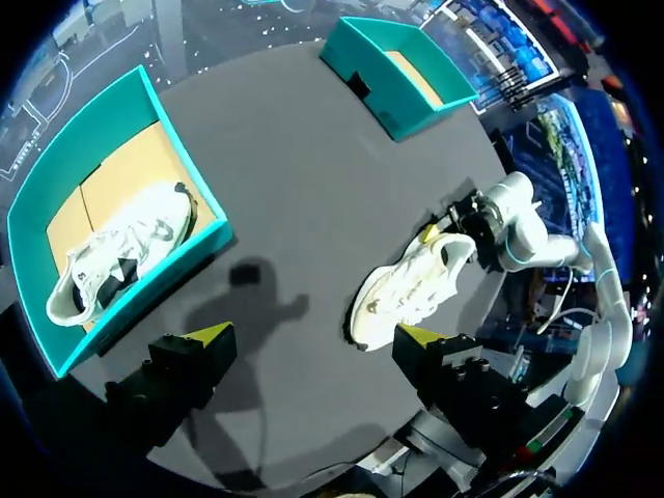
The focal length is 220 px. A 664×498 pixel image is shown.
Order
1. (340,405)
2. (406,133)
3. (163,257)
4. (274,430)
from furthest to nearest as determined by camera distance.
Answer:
(406,133) > (340,405) > (274,430) > (163,257)

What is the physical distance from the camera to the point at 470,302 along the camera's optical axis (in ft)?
1.684

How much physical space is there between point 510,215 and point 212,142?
647 mm

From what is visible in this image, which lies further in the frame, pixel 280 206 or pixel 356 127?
pixel 356 127

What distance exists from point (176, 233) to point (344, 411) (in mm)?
447

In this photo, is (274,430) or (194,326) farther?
(274,430)

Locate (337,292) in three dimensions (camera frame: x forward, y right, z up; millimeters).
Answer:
(375, 25, -78)

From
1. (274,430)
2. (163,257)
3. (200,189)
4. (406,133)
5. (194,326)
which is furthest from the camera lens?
(406,133)

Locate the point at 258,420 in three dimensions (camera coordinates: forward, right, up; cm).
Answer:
(30.3, -12.1, -32.5)

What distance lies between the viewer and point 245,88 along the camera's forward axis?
13.21 inches

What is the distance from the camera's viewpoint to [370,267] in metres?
0.401

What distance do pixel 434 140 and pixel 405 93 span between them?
22.4cm

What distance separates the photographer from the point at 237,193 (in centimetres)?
32.7

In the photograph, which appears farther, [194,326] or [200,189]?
[194,326]

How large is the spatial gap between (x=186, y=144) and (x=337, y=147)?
283 mm

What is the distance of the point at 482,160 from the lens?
1.987ft

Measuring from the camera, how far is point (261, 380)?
316mm

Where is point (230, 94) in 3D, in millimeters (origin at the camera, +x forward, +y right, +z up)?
(325, -181, 297)

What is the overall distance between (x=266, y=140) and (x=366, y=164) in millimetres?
201

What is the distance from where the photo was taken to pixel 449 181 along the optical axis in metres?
0.508

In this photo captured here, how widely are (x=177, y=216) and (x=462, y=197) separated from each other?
657mm

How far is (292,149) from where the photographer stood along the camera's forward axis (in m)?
0.363

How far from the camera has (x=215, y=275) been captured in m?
0.307
